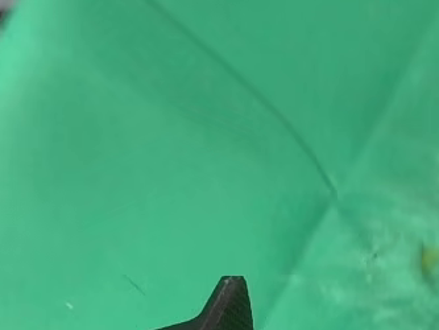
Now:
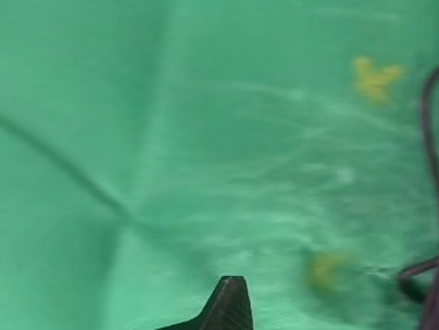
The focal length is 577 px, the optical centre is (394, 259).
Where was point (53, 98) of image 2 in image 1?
[323, 128]
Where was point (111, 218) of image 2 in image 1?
[328, 196]
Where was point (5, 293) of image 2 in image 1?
[262, 223]
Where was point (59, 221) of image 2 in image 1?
[303, 191]
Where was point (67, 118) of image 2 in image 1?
[326, 139]
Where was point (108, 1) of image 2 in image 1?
[364, 89]
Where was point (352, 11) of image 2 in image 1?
out of view
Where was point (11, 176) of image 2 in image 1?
[289, 162]
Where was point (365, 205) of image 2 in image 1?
out of view
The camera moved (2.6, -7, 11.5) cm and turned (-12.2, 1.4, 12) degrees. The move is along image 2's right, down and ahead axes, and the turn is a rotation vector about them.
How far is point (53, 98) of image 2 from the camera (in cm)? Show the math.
Match in image 1: (323, 128)
Lens distortion: small
Corrected for the turn = (323, 128) rotated by (12.2, -1.4, -12) degrees = (262, 11)
Disparity in x = 262 - 53 = 209 px
Pixels from centre = 262 - 394 = -132 px
Depth = (focal length * move right - pixels from centre * move ahead) / disparity = (577 * 2.6 - (-132) * 11.5) / 209 = (1500.2 - (-1518)) / 209 = 3018.2 / 209 = 14.4 cm
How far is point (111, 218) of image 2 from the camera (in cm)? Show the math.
Match in image 1: (328, 196)
Lens distortion: small
Corrected for the turn = (328, 196) rotated by (12.2, -1.4, -12) degrees = (285, 85)
Disparity in x = 285 - 111 = 174 px
Pixels from centre = 285 - 394 = -109 px
Depth = (focal length * move right - pixels from centre * move ahead) / disparity = (577 * 2.6 - (-109) * 11.5) / 174 = (1500.2 - (-1253.5)) / 174 = 2753.7 / 174 = 15.8 cm
